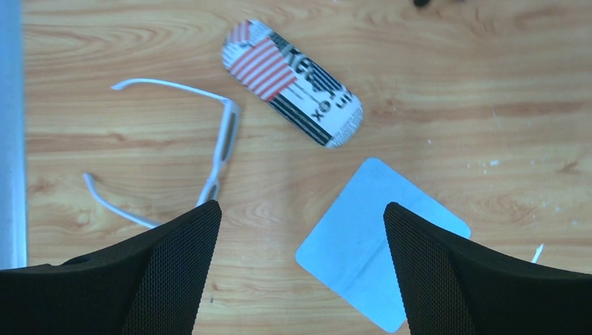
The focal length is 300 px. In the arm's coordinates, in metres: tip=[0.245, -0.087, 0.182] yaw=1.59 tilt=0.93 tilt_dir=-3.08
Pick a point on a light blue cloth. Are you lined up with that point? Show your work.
Light blue cloth: pixel (344, 252)
Spot straight below the gripper: (310, 196)
Gap right in the picture ≈ 0.037 m
Gap up in the picture ≈ -0.060 m
Picture right, in the arm's axes = (cos(yaw), sin(yaw)) = (cos(1.59), sin(1.59)) = (-0.019, 1.000)
Picture up, in the arm's axes = (-sin(yaw), cos(yaw)) = (-1.000, -0.019)
Move = gap right × picture right + gap up × picture up = 0.037 × (-0.019, 1.000) + (-0.060) × (-1.000, -0.019) = (0.059, 0.038) m
New position = tip + move = (0.245, -0.087) + (0.059, 0.038) = (0.304, -0.049) m
Distance to move = √(0.059² + 0.038²) = 0.070 m
Lined up (within 0.02 m)? 0.070 ≥ 0.02, so no
